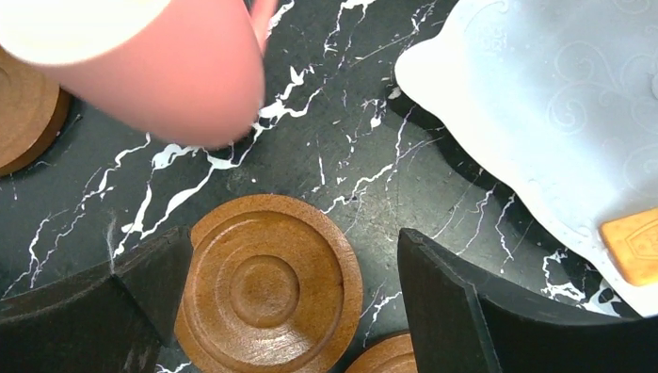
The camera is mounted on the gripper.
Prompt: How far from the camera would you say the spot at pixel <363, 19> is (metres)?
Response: About 0.263 metres

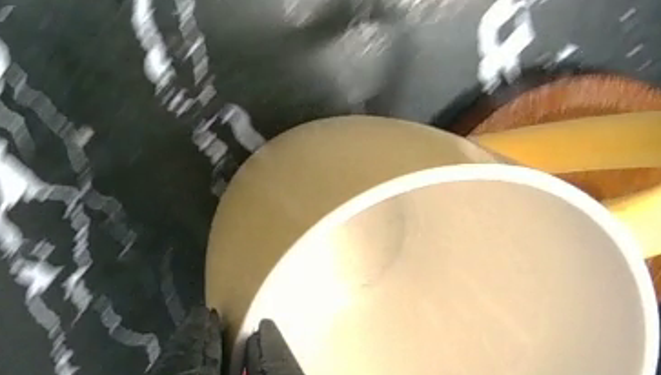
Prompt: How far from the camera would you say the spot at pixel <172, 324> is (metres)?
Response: About 0.242 metres

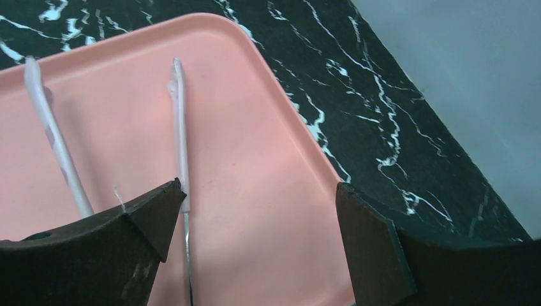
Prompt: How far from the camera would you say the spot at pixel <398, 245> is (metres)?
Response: About 0.078 metres

